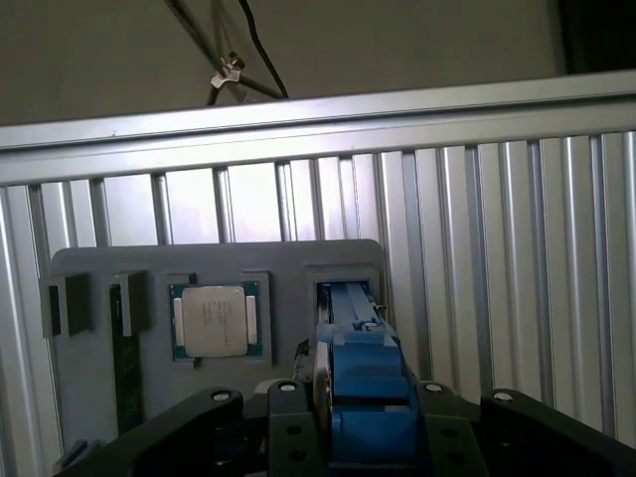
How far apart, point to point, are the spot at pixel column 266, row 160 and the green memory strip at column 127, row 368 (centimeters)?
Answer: Approximately 15.0 cm
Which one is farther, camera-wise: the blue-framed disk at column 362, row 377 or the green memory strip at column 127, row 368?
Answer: The green memory strip
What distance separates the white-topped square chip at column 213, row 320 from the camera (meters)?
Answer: Approximately 0.230 m
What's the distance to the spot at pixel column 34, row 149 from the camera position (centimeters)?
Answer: Approximately 24.7 cm
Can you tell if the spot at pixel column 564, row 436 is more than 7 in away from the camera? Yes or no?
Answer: No
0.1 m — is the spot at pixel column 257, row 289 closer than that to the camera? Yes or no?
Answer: No
